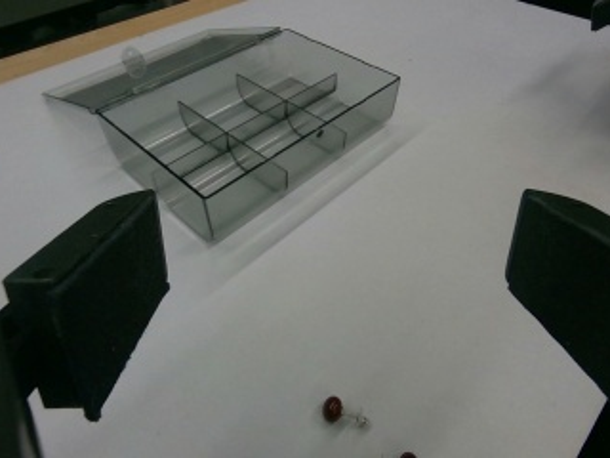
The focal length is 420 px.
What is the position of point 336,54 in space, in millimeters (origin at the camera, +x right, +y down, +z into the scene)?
(26, -143, 338)

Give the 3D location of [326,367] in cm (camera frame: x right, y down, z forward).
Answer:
(1.1, 6.9, 20.7)

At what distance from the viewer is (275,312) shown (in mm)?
229

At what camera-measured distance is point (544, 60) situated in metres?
0.43

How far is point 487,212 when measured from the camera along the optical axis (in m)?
0.28

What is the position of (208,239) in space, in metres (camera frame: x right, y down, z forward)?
(-0.060, 0.007, 0.258)

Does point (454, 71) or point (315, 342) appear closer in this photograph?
point (315, 342)

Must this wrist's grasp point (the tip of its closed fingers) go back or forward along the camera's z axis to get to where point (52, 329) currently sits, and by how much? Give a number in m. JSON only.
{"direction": "back", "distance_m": 0.049}

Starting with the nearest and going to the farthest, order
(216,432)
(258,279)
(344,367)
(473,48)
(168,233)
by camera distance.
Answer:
(216,432) → (344,367) → (258,279) → (168,233) → (473,48)

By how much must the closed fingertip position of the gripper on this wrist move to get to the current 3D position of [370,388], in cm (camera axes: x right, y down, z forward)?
(2.2, 7.5, 8.9)

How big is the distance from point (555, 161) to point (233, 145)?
0.807 ft

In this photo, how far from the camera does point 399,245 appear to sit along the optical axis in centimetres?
26.1

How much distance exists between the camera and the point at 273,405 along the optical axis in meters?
0.20

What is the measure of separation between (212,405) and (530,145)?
0.30m

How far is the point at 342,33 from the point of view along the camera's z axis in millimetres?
470

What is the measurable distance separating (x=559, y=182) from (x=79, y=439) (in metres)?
0.34

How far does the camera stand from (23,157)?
1.046 feet

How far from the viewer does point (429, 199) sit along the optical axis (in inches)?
11.35

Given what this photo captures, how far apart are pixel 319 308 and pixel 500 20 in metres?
0.46

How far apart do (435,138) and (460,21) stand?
245mm

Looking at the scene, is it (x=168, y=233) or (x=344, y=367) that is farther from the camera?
(x=168, y=233)

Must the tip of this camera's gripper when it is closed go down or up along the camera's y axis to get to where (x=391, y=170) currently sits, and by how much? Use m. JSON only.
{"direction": "up", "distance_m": 0.045}

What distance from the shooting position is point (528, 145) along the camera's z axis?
32.9 centimetres

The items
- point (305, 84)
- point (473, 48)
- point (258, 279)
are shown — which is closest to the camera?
point (258, 279)

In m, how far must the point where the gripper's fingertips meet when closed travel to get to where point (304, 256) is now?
0.14

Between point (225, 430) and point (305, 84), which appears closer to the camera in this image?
point (225, 430)

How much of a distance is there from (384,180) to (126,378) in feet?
0.68
